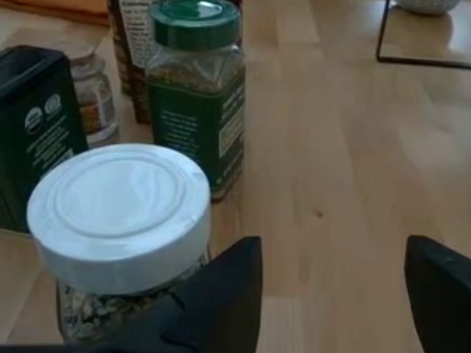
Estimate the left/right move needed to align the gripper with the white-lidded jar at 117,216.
Left by 5.3 cm.

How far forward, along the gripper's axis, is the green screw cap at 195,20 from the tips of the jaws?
13.6 cm.

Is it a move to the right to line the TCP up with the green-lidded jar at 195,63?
No.

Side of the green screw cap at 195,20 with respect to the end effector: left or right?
Left.

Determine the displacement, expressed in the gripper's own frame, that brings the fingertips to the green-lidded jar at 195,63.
Left by 5.9 cm; up by 3.0 cm; forward by 13.7 cm.

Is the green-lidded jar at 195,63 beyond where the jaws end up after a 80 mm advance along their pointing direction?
Yes.

